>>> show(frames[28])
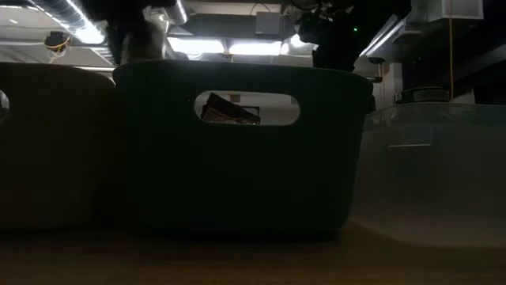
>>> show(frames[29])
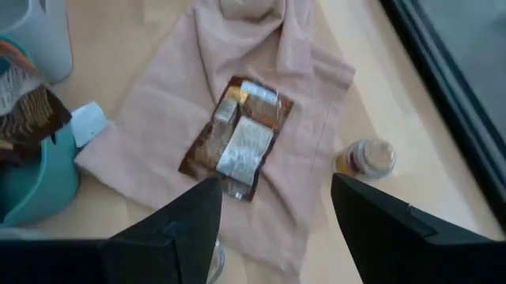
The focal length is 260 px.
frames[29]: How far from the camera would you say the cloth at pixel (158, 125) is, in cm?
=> 26.8 cm
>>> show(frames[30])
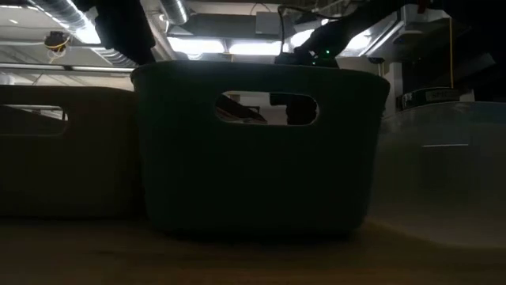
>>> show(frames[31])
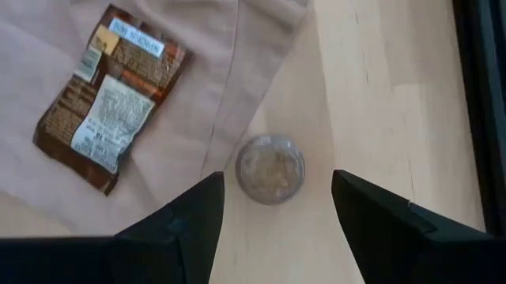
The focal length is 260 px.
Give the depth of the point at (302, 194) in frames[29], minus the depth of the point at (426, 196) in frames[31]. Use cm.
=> 7.8 cm
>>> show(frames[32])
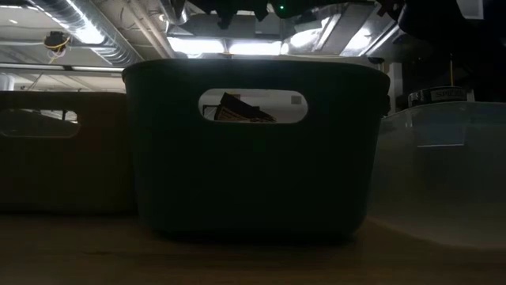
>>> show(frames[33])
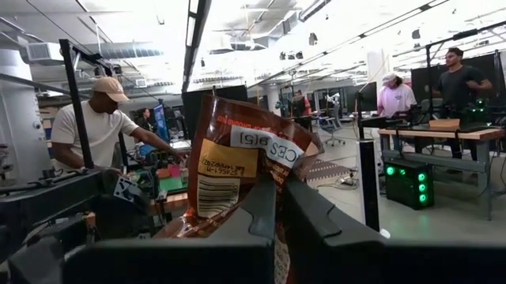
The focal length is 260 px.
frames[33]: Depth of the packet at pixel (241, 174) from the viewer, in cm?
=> 10.9 cm
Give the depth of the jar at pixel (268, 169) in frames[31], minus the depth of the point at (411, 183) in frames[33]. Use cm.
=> -276.0 cm
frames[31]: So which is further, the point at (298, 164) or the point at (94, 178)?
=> the point at (94, 178)
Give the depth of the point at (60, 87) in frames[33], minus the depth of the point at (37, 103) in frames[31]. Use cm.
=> 434.0 cm
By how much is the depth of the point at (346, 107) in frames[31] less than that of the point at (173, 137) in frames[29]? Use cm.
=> 7.6 cm
